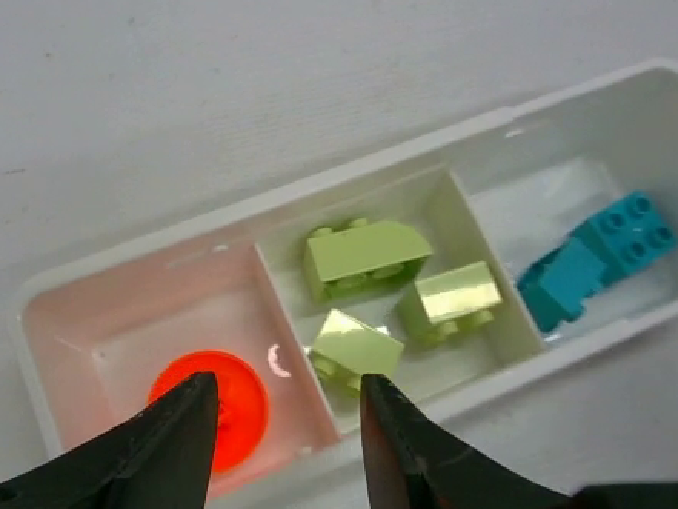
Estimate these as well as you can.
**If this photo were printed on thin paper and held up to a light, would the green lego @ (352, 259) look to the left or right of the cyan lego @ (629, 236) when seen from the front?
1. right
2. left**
2

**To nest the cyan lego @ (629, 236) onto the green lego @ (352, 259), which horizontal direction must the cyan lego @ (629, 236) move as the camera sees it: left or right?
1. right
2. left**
2

